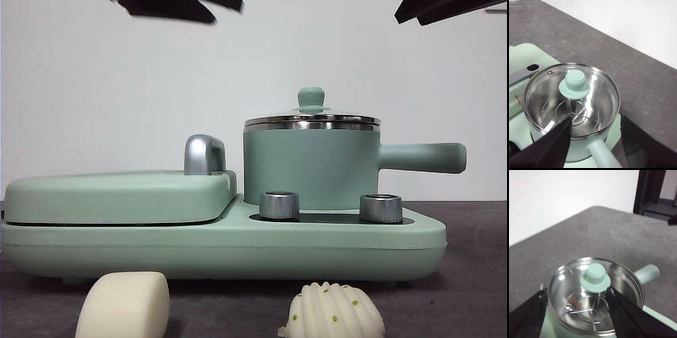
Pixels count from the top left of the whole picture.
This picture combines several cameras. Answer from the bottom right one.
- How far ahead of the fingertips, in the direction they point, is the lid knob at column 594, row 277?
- about 10.0 centimetres
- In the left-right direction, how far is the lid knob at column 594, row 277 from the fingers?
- right by 2.6 centimetres
